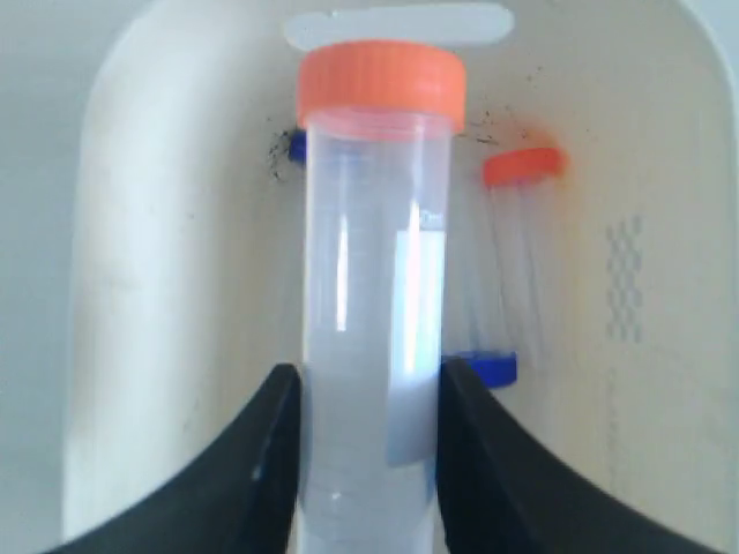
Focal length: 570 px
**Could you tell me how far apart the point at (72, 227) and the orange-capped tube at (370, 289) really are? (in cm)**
28.3

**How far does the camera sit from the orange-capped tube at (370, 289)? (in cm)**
9.9

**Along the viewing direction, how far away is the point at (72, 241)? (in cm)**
32.5

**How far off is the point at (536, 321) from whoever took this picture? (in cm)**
28.6

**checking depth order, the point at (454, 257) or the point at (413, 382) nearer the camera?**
point at (413, 382)

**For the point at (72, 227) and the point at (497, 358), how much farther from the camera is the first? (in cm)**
5.0

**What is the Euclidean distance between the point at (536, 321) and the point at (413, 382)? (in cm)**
20.0

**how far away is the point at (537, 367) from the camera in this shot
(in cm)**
28.4

